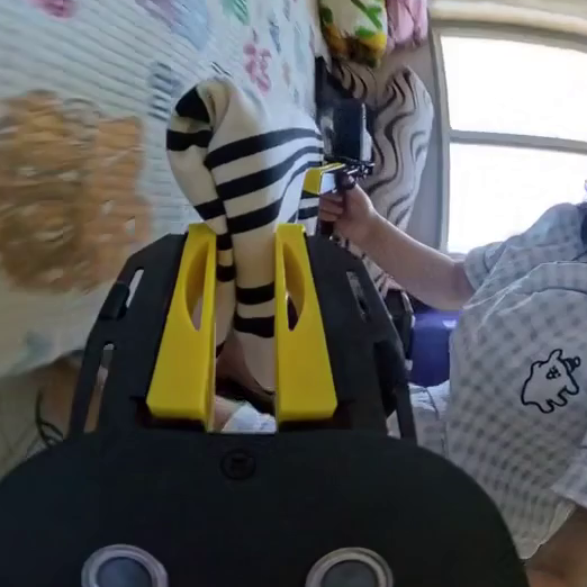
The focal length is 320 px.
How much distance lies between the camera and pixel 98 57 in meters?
0.164

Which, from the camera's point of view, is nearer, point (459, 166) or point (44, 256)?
point (44, 256)

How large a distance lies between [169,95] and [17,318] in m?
0.243

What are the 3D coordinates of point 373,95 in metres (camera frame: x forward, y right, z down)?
(1.098, 0.357, -0.781)

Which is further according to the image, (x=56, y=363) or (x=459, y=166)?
(x=459, y=166)

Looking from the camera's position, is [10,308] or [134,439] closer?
[134,439]

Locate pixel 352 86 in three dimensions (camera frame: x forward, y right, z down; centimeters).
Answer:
(104.9, 25.9, -79.1)

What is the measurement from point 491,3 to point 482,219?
1148mm

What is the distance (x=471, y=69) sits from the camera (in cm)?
130.9

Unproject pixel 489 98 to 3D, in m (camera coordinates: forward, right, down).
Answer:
(1.337, 1.133, -0.975)

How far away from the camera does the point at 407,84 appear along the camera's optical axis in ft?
3.234

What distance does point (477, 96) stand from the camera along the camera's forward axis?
1349mm

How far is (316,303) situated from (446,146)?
1657mm

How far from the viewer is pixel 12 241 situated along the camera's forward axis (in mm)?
151

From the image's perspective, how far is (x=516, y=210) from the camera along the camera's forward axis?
1474 mm

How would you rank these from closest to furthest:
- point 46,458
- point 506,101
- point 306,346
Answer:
1. point 46,458
2. point 306,346
3. point 506,101

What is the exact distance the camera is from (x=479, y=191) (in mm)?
1495

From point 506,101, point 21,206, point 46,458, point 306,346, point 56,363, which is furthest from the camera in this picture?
point 506,101

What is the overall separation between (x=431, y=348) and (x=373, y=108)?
2.830 ft

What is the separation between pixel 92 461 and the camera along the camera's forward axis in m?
0.048

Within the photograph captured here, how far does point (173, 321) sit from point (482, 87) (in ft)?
6.516

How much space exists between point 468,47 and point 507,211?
943mm

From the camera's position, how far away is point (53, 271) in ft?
0.612
